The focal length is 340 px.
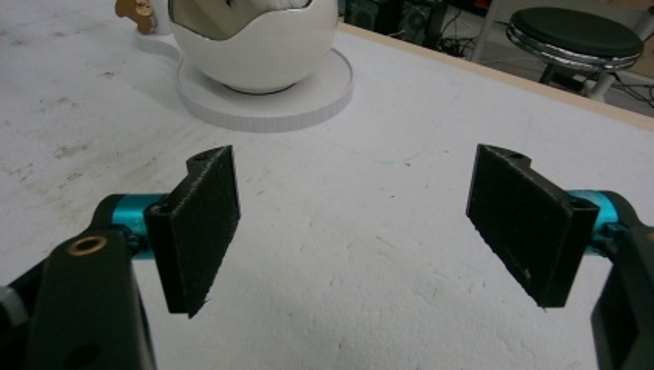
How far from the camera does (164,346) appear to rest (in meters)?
0.156

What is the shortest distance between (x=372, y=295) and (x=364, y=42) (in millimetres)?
336

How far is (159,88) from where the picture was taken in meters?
0.309

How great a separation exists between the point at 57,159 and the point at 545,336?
12.76 inches

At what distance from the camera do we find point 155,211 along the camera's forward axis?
0.246 ft

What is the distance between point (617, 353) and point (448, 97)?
0.304 metres

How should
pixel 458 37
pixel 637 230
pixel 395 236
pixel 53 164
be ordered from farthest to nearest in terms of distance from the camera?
pixel 458 37 → pixel 53 164 → pixel 395 236 → pixel 637 230

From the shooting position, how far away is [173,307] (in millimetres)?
79

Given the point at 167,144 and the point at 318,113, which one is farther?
the point at 318,113

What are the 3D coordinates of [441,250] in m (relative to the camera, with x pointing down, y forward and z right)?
(0.039, 0.203, 0.071)

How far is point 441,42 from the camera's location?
1.917m

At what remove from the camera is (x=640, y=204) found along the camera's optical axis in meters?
0.242

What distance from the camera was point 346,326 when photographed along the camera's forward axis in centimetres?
16.8

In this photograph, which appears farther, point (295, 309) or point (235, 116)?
point (235, 116)

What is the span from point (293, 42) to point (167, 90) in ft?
0.459

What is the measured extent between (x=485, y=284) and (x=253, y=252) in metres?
0.133

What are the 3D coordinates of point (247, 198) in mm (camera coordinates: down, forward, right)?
(8, 223, -52)

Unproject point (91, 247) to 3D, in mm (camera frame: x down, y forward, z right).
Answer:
(13, 71, -50)

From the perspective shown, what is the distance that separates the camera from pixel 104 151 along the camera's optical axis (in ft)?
0.804

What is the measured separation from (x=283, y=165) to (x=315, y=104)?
0.071 m

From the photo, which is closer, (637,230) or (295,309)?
(637,230)

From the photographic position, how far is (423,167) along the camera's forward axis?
0.257 m

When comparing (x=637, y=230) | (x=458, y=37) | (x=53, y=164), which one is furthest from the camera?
(x=458, y=37)
